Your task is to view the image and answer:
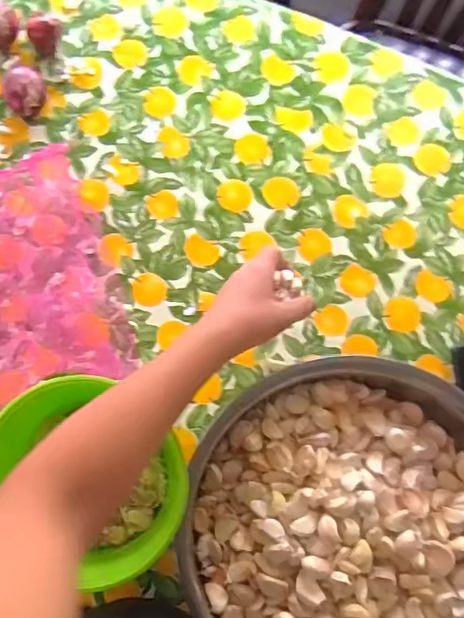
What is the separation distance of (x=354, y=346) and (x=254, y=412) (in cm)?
20.2

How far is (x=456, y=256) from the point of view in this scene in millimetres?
815

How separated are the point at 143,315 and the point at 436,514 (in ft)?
1.36

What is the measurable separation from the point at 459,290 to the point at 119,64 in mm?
556

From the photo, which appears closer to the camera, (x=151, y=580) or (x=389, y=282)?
(x=151, y=580)

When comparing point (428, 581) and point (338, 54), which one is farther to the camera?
point (338, 54)

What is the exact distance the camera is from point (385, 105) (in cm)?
84.6

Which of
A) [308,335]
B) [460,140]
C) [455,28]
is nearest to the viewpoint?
[308,335]

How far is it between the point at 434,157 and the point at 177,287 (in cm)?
38.7

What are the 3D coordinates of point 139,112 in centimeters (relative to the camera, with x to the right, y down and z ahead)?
(-13.4, -27.0, 80.7)

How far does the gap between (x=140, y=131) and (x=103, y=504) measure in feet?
1.84

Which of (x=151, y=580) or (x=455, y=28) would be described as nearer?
(x=151, y=580)

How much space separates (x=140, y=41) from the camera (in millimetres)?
831

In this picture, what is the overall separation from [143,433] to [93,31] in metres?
0.64

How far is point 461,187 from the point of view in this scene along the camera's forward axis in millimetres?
845

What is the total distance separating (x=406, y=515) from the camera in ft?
1.98

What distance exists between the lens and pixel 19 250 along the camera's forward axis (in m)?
0.74

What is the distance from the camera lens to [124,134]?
796 mm

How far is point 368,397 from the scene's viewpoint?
0.67 metres

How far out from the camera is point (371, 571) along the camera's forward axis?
1.956 ft

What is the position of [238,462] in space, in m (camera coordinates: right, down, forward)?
(0.005, 0.176, 0.631)

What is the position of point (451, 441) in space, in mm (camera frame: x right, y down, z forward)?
(238, 151, 659)

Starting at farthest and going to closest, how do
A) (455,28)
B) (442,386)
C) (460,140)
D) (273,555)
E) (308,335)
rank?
(455,28) → (460,140) → (308,335) → (442,386) → (273,555)
